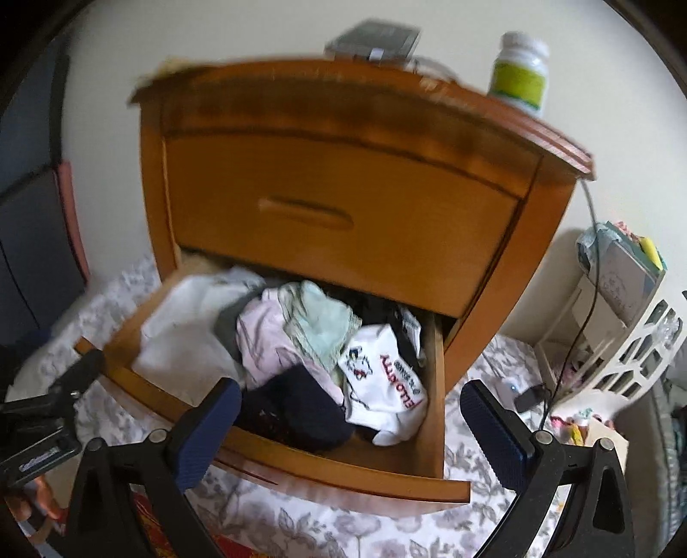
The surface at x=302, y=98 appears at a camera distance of 16.8 centimetres.
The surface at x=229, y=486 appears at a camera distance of 30.3 centimetres.
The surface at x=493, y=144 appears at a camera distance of 16.1 centimetres.
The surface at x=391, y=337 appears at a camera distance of 29.4 centimetres.
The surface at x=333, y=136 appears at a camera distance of 18.9 centimetres.
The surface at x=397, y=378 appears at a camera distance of 27.9 centimetres.
